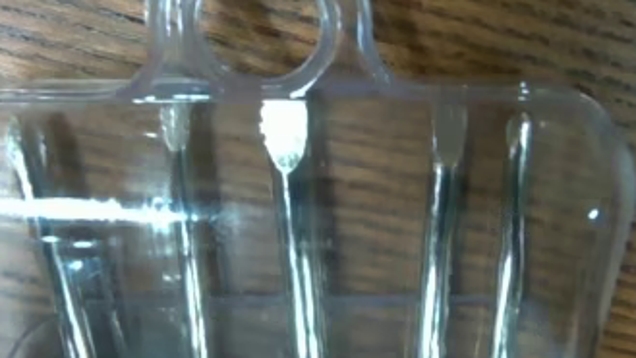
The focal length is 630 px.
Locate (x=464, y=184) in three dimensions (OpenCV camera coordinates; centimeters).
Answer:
(1.9, 0.1, 7.9)

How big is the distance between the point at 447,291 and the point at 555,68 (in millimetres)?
33

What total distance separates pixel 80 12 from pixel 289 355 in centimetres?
5.2

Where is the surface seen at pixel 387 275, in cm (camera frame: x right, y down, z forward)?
(1.0, 1.3, 8.5)

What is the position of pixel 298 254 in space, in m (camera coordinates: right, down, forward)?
(-0.002, 0.010, 0.084)

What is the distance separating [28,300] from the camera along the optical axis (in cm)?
8.8

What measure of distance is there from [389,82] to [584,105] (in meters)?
0.024

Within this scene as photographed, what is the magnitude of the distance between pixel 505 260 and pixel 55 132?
60 millimetres

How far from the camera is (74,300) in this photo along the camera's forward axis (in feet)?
0.285

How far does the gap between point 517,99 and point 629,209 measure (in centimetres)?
2.3

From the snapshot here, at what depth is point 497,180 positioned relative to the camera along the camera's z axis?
0.078 m

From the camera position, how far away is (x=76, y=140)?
0.258ft

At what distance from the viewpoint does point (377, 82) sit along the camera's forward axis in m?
0.073

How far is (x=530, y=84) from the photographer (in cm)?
7.2

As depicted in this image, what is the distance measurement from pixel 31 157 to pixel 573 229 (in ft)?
0.228

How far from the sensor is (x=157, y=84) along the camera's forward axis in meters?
0.075

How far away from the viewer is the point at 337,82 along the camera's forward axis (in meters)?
0.073

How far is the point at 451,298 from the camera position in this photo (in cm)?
8.6
